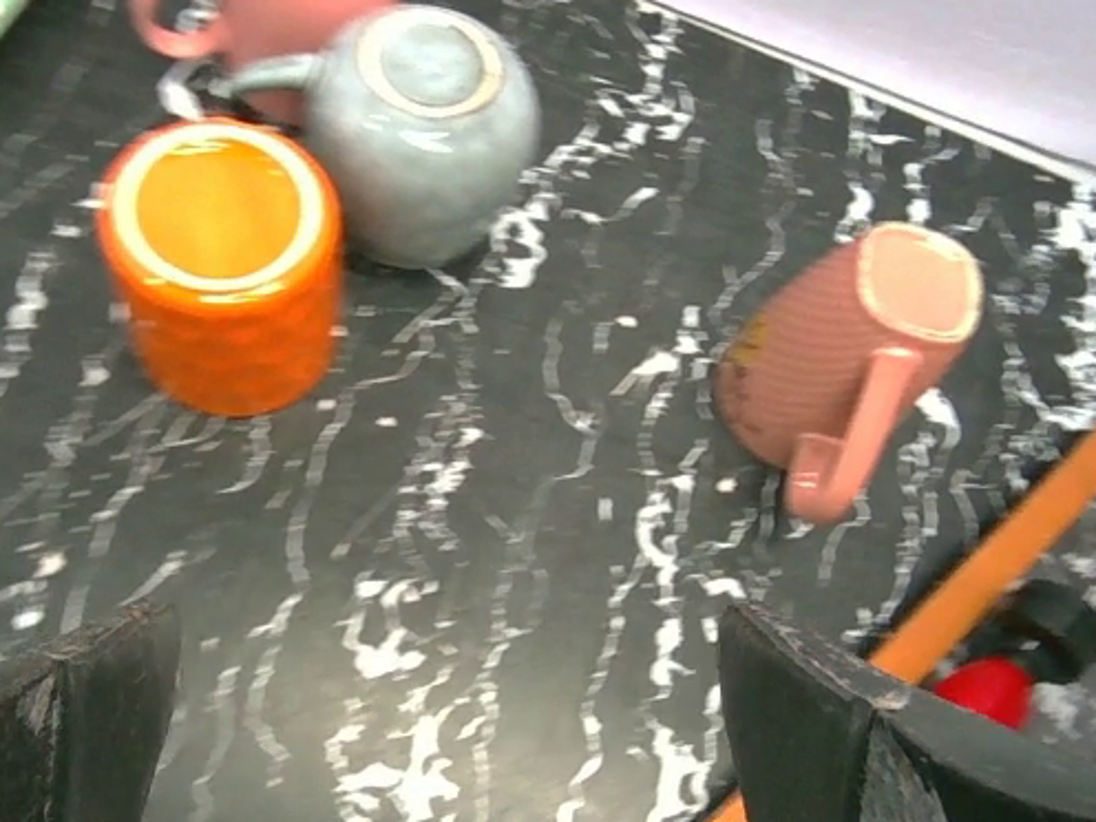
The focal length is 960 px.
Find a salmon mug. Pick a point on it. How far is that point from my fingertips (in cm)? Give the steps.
Where the fingertips would meet: at (443, 620), depth ≈ 14.9 cm
Salmon mug: at (847, 343), depth ≈ 36.7 cm
Ahead = object depth − fingertip depth = 36.7 − 14.9 = 21.8 cm
Right of the fingertips ≈ 14.3 cm
Down from the fingertips ≈ -8.0 cm
Total distance = √(ahead² + right² + down²) = √(21.8² + 14.3² + (-8.0)²) = 27.3 cm
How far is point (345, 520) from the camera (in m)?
0.400
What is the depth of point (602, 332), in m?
0.450
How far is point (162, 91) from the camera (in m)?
0.449
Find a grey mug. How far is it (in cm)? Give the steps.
Position in the image: (423, 129)
Edges: (335, 40), (496, 216)
Size in the image = √((496 − 335)² + (216 − 40)²) = 239 px
Real size ≈ 9.2 cm
Depth = focal length × real size ÷ size in the image = 960 × 9.2 ÷ 239 = 37.0 cm
